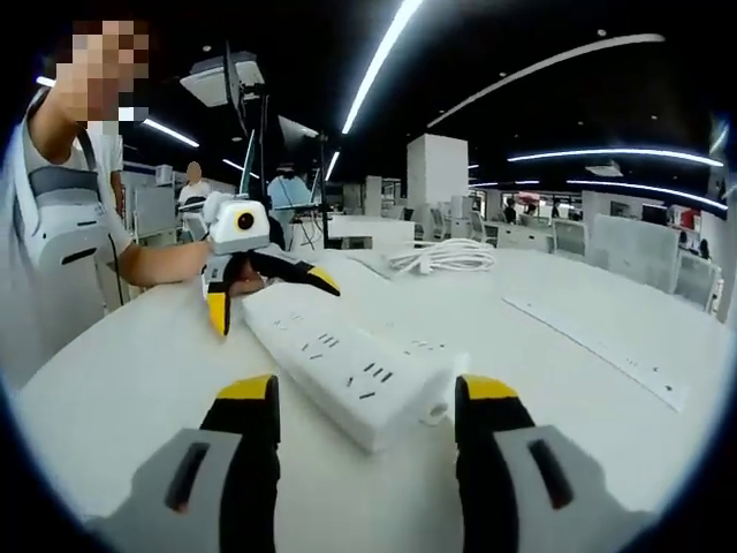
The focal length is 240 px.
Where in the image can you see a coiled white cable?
(443,256)

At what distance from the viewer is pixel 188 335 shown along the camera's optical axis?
0.656 feet

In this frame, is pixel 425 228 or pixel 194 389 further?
pixel 425 228

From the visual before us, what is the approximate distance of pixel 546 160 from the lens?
12.835 feet

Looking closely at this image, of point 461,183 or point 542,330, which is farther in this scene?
point 461,183

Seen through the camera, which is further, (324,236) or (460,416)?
(324,236)

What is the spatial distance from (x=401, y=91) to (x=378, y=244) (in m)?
2.659

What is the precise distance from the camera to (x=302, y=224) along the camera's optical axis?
1969 millimetres

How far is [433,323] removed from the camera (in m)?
0.250

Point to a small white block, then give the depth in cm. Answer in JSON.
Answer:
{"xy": [441, 398], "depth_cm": 13.4}

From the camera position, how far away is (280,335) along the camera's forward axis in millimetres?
171

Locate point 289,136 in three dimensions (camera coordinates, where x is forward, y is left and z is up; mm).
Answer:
(1488, 567, 986)

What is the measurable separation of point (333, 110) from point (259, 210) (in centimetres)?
431.2

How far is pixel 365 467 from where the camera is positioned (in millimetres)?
92

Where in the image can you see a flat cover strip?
(599, 346)

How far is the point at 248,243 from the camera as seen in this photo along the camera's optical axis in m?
0.292

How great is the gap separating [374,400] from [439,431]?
4.7 cm

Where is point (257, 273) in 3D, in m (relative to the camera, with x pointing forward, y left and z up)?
(0.326, 0.160, -0.001)

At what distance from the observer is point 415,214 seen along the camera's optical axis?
4796mm

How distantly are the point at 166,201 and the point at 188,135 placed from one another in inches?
70.67
